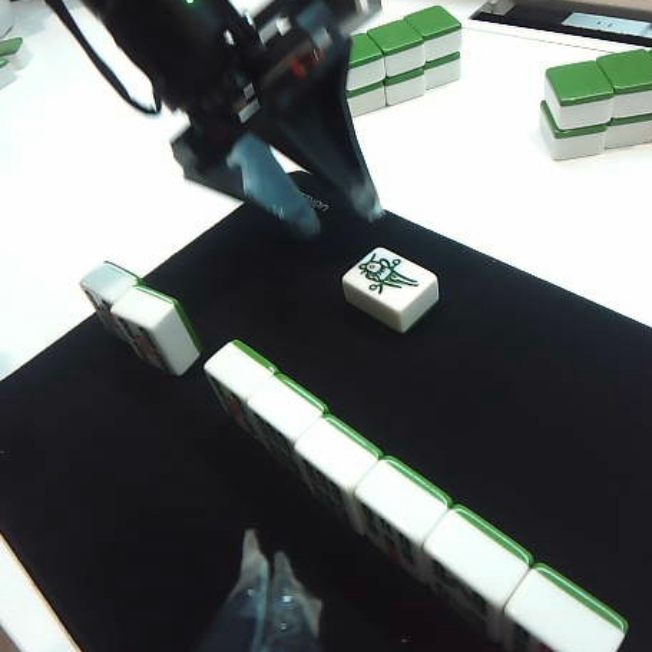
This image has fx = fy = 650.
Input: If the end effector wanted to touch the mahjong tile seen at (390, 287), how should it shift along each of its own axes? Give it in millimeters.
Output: right by 37 mm, down by 90 mm, forward by 242 mm
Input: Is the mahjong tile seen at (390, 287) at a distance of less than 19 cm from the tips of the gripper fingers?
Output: no
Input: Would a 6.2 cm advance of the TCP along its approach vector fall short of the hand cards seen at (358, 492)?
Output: yes
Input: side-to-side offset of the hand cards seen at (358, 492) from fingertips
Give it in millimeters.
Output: right by 18 mm
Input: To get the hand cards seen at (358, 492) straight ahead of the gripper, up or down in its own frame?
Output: down
